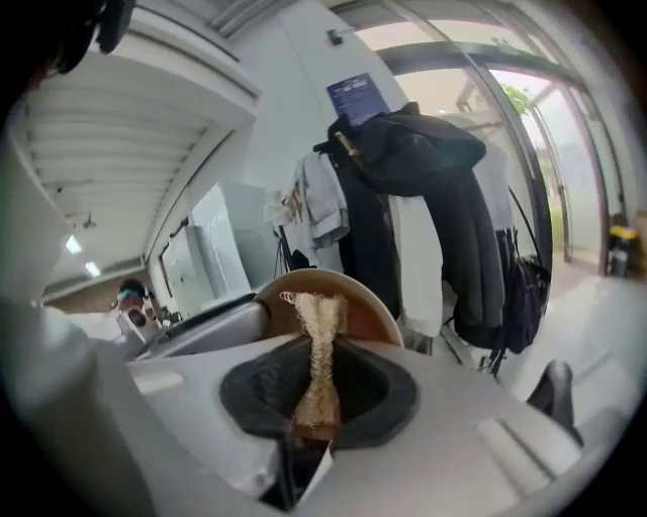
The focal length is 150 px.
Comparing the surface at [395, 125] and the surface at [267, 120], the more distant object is the surface at [267, 120].
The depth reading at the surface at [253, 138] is 1.001m.
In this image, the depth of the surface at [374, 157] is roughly 0.358m.
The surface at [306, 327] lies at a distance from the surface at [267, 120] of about 1.488m.
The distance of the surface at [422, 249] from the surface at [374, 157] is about 0.283m.
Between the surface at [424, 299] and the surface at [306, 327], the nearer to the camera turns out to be the surface at [306, 327].
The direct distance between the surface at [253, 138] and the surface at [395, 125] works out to 1.243m.
